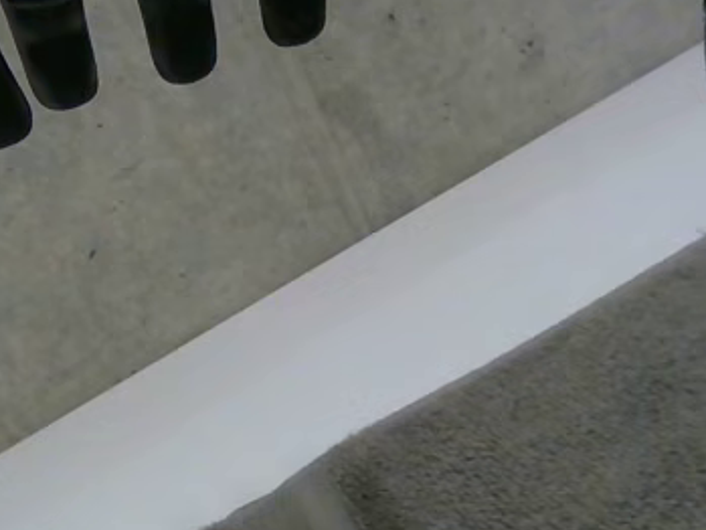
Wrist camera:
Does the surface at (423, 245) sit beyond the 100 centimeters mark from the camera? No.
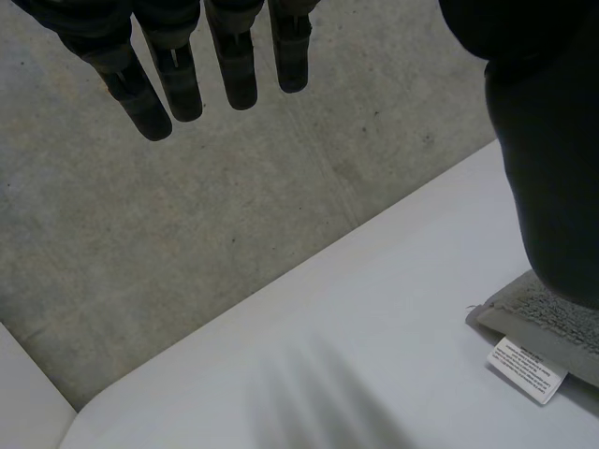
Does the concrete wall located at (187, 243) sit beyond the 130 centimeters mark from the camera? No.
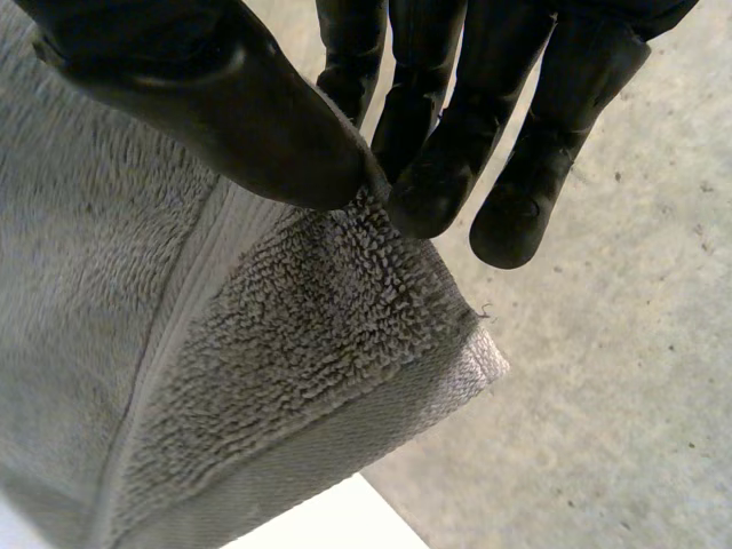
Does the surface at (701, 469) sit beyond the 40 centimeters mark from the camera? Yes.
